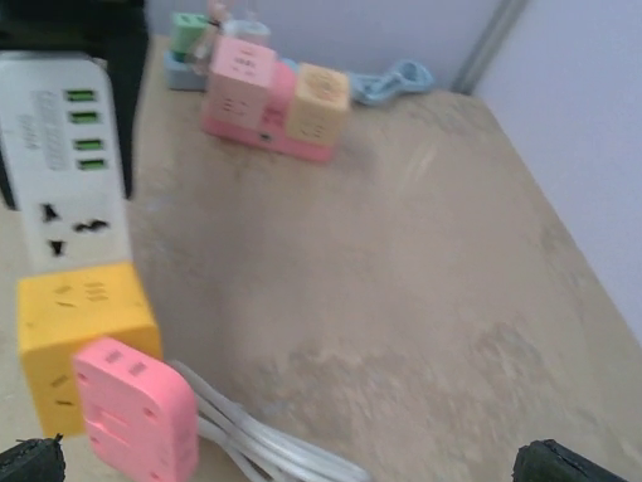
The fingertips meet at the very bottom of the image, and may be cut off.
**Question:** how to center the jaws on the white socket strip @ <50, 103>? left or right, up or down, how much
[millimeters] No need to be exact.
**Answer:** Left by 107mm and up by 55mm

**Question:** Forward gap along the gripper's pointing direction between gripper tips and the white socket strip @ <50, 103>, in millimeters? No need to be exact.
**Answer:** Approximately 160mm

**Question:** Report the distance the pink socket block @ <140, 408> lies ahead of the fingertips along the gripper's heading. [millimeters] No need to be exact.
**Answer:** Approximately 83mm

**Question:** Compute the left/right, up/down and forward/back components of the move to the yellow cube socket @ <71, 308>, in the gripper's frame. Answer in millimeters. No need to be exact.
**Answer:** Left by 101mm, down by 31mm and forward by 129mm

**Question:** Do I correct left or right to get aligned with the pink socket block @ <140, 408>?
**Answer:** Left

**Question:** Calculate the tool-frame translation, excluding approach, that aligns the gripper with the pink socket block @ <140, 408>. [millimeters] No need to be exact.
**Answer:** Left by 59mm and down by 52mm

